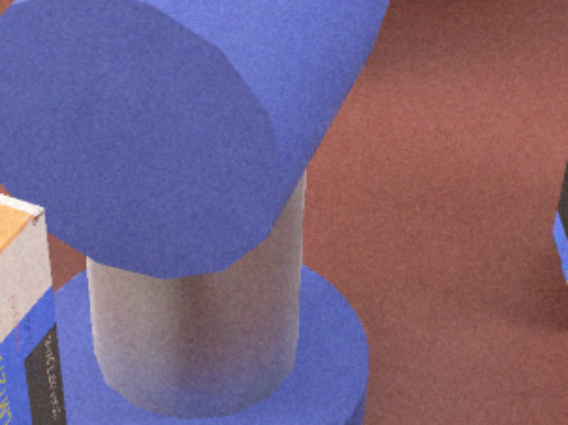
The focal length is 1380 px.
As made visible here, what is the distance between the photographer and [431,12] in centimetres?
80.6

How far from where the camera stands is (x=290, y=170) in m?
0.402

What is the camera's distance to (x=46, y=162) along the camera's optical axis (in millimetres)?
427

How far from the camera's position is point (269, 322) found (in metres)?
0.492

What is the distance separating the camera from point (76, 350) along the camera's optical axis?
20.98 inches

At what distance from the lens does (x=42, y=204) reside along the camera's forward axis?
0.438 meters

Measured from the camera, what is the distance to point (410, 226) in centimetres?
65.2

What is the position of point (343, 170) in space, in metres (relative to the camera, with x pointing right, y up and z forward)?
(0.030, 0.021, 0.685)

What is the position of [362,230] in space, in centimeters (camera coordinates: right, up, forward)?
(3.7, -0.8, 64.9)

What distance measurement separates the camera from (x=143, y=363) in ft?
1.623

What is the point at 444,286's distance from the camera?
62.0 cm
